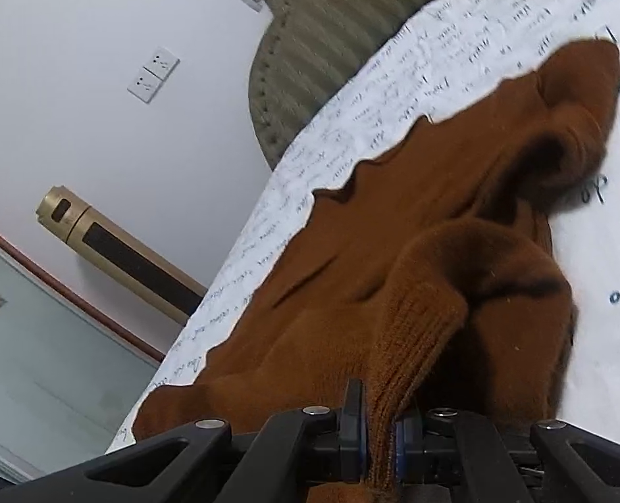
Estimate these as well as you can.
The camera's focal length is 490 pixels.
Is pixel (239, 69) nearer to the point the photo was taken from than pixel (516, 411)? (yes/no) Answer: no
I want to know how far pixel (433, 457) is from the camera. Answer: 0.3 feet
Could you figure out which of pixel (477, 486) and pixel (126, 93) is farther away? Answer: pixel (126, 93)
Depth estimate for pixel (241, 16), please. Answer: 4.7 feet
